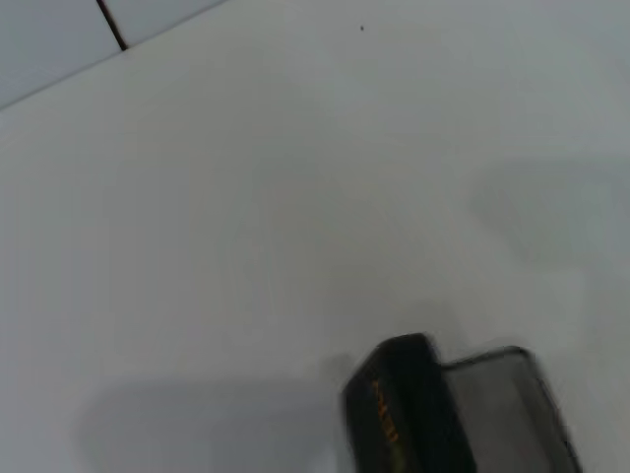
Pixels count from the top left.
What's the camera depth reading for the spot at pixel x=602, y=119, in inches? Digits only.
12.7

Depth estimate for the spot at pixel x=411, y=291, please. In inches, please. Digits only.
11.4

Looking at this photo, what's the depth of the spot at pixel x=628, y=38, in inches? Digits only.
13.3

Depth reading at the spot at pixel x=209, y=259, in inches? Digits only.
12.2

